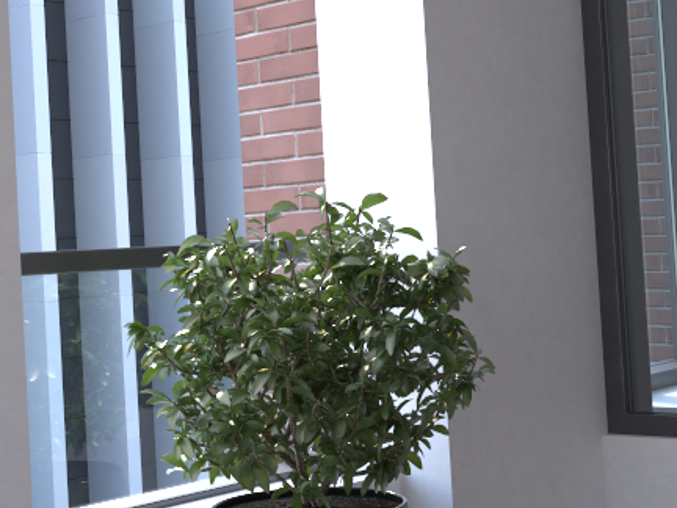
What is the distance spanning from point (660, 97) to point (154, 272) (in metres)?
1.61

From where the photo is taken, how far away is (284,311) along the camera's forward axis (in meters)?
2.71

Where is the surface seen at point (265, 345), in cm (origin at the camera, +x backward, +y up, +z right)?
(-264, -17, -14)

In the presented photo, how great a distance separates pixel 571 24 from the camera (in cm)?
406

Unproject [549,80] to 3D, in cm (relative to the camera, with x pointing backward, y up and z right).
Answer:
(-395, 49, 59)

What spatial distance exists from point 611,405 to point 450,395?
1488 mm

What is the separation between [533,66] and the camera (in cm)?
389

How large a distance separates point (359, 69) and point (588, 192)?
0.86 metres

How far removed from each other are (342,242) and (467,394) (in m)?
0.40

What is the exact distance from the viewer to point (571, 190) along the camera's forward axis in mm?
4016

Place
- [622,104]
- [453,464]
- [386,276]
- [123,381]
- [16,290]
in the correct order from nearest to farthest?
[16,290], [386,276], [123,381], [453,464], [622,104]

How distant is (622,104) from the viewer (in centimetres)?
406

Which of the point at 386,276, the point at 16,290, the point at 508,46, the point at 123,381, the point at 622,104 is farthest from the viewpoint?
the point at 622,104

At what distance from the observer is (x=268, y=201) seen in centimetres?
386

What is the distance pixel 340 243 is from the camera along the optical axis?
2.87 m

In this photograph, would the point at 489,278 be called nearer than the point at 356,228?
No

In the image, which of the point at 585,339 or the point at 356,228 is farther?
the point at 585,339

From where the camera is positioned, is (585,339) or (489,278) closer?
(489,278)

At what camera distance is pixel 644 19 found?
13.2 feet

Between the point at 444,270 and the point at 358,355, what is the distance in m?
0.46

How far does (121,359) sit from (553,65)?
62.5 inches

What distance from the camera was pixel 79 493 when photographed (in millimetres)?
3024

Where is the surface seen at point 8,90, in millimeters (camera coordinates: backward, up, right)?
(-2489, 298, -601)
